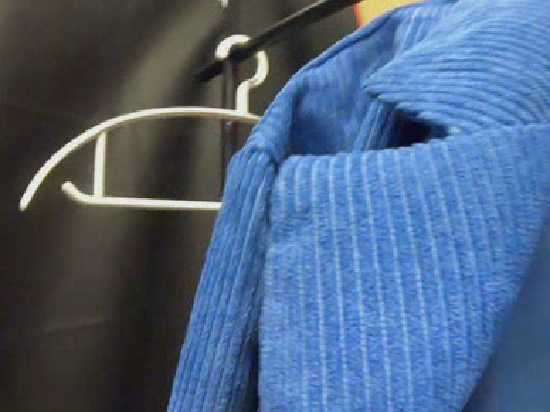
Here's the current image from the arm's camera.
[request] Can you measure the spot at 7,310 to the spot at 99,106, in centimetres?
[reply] Just about 43.4 centimetres.
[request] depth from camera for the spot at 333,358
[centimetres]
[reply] Looks like 8.7 centimetres.
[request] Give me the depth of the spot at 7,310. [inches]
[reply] About 21.5 inches from the camera.
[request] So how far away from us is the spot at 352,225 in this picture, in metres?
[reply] I'd say 0.097 metres.
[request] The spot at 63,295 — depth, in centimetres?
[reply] Roughly 62.7 centimetres.
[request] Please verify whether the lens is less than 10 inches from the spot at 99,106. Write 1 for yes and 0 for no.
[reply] 0
